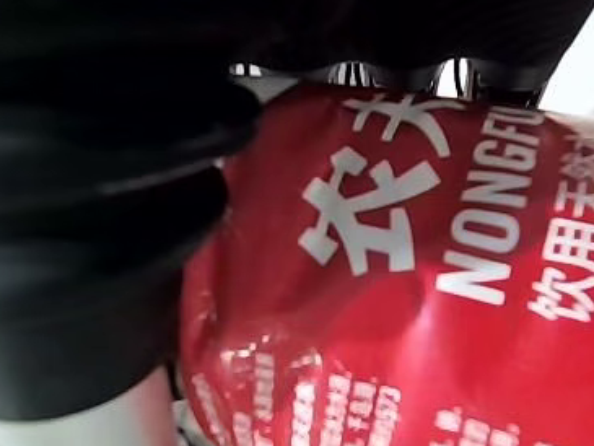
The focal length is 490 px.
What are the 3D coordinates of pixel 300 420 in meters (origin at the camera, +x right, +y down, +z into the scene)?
(0.000, 0.029, 0.070)

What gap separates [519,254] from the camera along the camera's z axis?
6.3 cm

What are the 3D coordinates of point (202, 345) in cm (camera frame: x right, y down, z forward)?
(-1.4, 1.8, 7.5)

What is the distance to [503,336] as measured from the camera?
6.2cm

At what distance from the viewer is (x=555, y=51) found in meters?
0.07

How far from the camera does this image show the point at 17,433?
0.223 ft

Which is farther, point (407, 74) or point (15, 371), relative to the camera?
point (407, 74)

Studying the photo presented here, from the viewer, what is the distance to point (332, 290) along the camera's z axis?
70 millimetres

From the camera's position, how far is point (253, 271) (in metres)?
0.07

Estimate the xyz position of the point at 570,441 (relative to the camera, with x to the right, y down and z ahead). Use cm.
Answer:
(3.4, 2.8, 5.8)

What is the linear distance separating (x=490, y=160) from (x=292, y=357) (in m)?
0.04

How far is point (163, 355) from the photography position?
0.07m

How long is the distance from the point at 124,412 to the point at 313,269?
32 mm

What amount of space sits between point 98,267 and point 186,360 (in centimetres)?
2.7

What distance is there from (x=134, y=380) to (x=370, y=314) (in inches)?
1.27

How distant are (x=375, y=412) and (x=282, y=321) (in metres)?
0.02

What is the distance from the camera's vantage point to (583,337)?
0.06m

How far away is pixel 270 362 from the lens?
2.80 inches

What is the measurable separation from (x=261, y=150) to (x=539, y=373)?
2.03 inches
